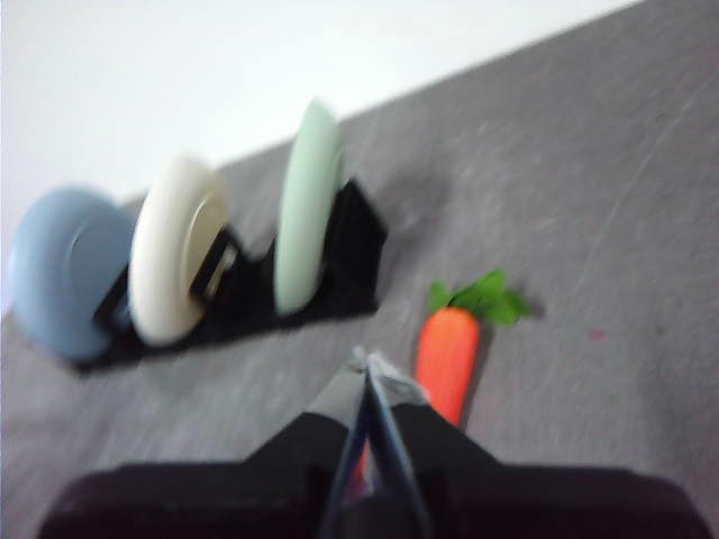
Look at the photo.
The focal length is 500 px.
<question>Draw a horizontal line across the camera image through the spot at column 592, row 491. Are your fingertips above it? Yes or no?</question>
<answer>Yes</answer>
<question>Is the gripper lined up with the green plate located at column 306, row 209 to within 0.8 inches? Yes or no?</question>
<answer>No</answer>
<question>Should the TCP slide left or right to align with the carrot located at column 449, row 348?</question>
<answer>right</answer>
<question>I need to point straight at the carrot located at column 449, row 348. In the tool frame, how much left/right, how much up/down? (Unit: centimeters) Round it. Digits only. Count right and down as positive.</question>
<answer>(6, 11)</answer>
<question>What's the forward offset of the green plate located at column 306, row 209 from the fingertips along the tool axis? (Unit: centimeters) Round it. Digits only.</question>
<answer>25</answer>
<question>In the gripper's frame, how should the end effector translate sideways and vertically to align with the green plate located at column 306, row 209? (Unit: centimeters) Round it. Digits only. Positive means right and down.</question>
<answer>(-5, 2)</answer>
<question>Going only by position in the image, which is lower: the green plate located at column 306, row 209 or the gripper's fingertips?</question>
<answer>The gripper's fingertips</answer>
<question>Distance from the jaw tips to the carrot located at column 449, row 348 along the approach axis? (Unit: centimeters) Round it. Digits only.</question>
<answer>19</answer>
